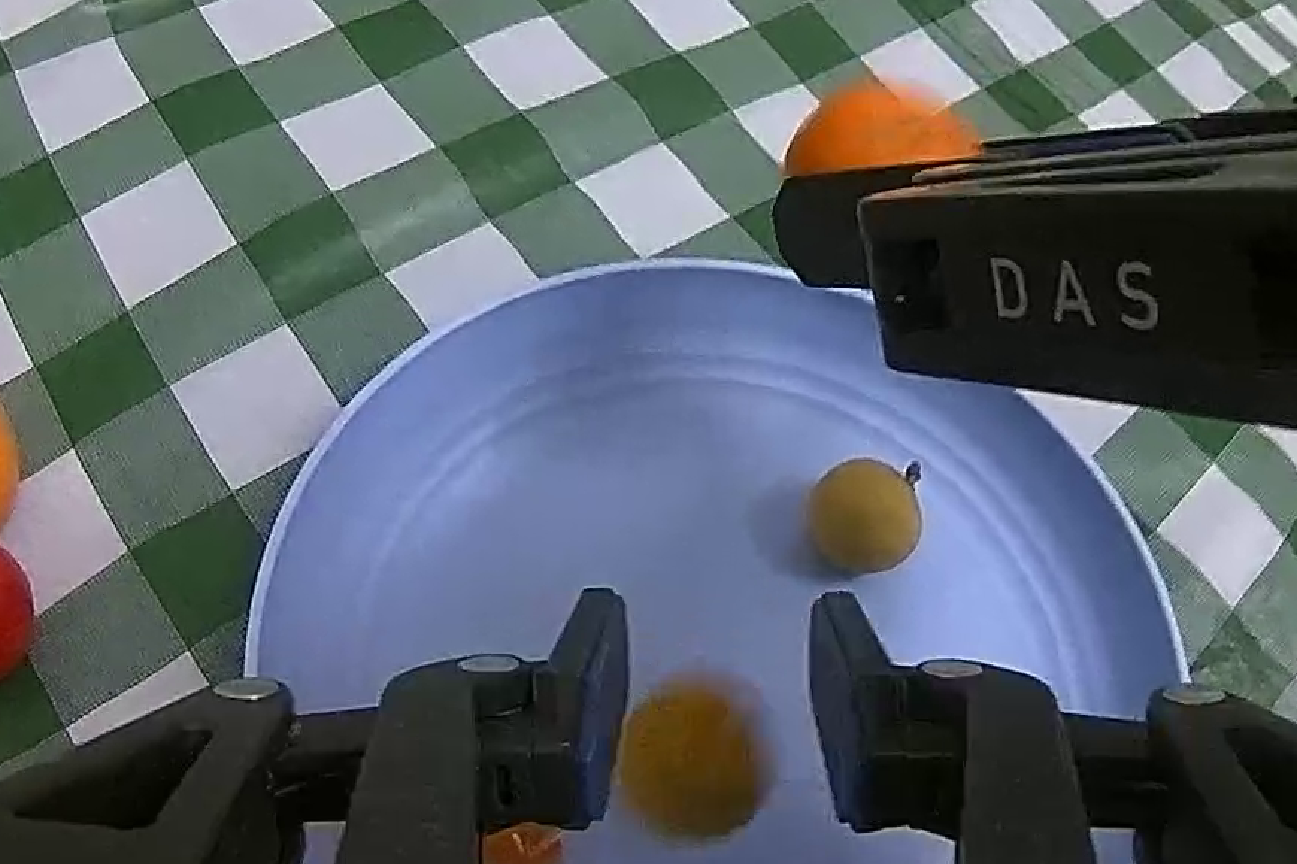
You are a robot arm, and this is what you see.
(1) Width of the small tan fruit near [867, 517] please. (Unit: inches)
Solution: Looks like 1.1 inches.
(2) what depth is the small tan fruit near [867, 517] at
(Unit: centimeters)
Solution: Its depth is about 24.1 centimeters.
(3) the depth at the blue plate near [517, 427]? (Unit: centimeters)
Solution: 24.8 centimeters, roughly.
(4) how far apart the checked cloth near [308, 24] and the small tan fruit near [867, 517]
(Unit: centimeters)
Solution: I get 21.7 centimeters.
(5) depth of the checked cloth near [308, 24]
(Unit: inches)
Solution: Roughly 12.1 inches from the viewpoint.
